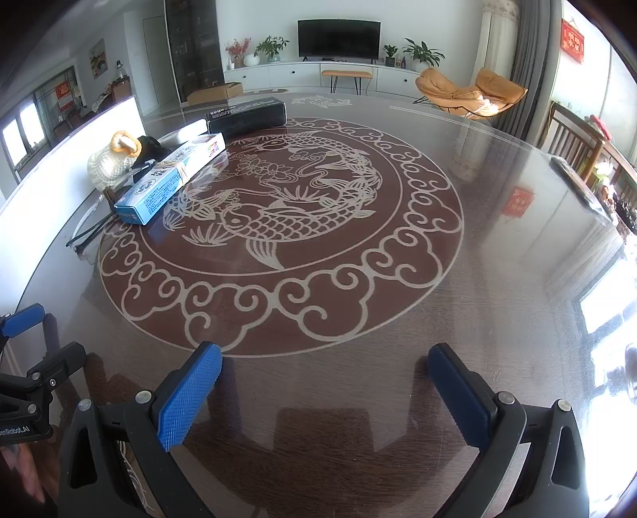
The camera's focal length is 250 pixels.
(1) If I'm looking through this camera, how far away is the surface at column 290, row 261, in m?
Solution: The surface at column 290, row 261 sits 0.149m from the camera.
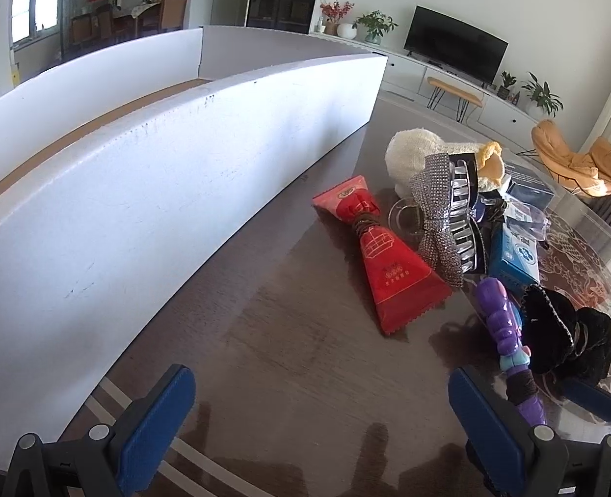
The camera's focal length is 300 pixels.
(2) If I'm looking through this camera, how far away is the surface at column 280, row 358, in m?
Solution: The surface at column 280, row 358 sits 0.144m from the camera.
